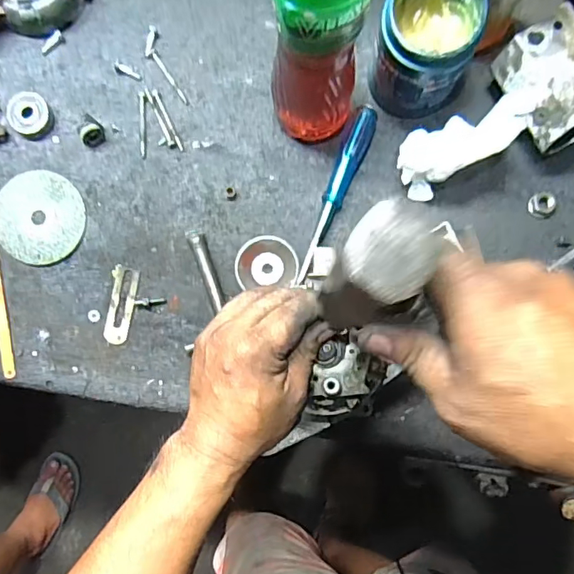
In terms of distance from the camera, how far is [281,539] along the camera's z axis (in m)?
0.700

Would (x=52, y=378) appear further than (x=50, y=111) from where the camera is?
No

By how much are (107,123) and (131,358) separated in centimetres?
26.1

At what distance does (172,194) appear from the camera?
55.8 centimetres

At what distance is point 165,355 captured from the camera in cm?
53.5

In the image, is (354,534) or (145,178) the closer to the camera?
(145,178)

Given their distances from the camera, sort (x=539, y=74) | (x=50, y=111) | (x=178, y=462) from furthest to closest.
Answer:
(x=50, y=111), (x=539, y=74), (x=178, y=462)

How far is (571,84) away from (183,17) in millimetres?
404

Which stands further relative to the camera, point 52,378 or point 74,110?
point 74,110

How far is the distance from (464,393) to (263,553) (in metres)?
0.542

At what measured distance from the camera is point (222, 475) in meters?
0.335

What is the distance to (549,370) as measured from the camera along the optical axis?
0.210 metres

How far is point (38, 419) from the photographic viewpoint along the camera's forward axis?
129.8 centimetres

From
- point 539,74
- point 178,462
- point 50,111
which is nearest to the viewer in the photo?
point 178,462

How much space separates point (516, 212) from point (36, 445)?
50.90 inches

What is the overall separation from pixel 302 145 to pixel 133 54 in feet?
0.711

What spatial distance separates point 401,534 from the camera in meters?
1.032

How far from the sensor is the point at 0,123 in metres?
0.566

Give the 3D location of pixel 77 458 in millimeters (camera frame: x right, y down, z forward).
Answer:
(-591, 485, 1298)

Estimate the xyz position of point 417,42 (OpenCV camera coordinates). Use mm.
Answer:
(126, -234, 542)

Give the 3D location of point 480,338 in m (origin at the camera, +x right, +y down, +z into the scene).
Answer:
(0.085, 0.025, 0.224)

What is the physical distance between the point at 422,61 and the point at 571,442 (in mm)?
389

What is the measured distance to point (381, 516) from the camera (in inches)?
42.57
